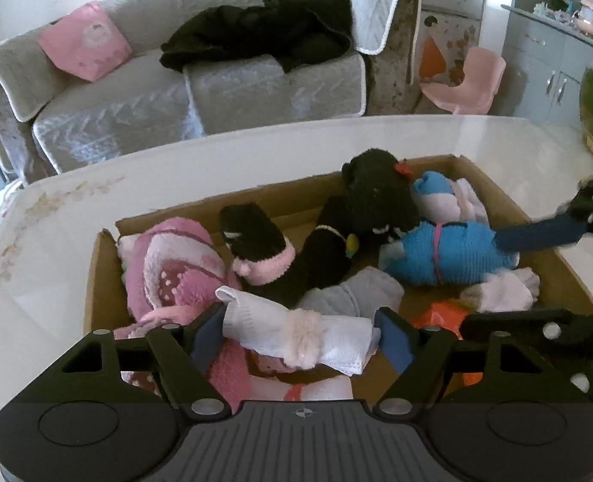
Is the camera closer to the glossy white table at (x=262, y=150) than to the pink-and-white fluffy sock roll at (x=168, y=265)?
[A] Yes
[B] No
B
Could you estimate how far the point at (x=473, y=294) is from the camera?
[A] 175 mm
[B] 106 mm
A
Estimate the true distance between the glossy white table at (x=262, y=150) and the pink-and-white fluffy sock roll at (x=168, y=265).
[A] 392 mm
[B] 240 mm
B
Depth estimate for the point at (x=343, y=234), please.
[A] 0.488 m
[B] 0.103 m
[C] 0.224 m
C
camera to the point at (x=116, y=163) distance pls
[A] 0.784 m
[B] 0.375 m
B
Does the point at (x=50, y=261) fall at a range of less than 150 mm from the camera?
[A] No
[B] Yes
A
